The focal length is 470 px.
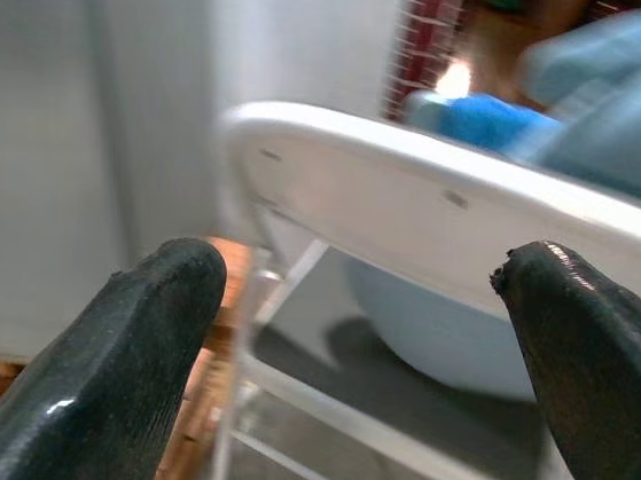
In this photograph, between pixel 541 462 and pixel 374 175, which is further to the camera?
pixel 541 462

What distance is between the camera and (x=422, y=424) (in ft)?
1.647

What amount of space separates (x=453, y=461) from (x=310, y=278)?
28.4 centimetres

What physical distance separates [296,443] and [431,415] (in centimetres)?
44.7

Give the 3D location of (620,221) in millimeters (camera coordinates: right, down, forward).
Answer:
(141, -9, 218)

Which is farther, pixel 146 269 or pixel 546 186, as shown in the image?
pixel 546 186

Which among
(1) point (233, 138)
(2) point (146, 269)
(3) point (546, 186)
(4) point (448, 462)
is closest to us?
(2) point (146, 269)

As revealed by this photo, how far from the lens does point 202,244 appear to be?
9.7 cm

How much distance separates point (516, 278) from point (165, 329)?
70 mm

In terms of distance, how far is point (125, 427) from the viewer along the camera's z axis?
0.211 ft

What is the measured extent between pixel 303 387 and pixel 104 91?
0.376m

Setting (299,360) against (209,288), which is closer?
(209,288)

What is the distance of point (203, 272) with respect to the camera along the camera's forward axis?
0.309ft

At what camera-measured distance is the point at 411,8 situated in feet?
2.418

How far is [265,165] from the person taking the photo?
33.5cm

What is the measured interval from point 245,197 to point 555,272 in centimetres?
33.3

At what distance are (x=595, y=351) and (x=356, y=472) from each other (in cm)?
90.2

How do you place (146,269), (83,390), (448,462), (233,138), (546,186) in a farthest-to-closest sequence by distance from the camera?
(448,462), (233,138), (546,186), (146,269), (83,390)

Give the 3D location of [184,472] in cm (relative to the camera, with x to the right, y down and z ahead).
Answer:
(-23.4, 39.8, 79.5)

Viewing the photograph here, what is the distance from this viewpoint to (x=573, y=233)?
22.7 cm

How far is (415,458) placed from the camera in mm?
488

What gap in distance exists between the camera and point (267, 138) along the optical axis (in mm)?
302

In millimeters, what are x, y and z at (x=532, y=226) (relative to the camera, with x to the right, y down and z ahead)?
(108, -7, 237)
